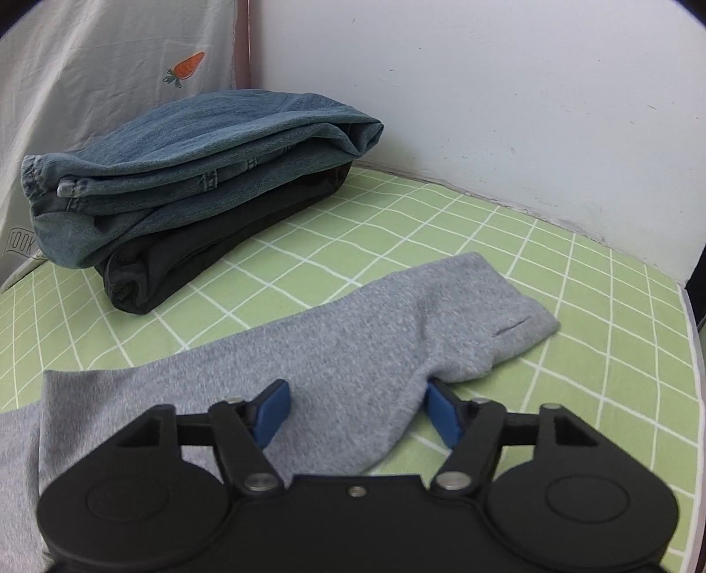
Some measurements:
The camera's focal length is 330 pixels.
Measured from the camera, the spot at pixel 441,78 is 29.9 cm away.
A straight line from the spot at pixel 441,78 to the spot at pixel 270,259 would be 27.8 cm long.
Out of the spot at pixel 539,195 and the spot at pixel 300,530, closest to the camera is the spot at pixel 300,530.
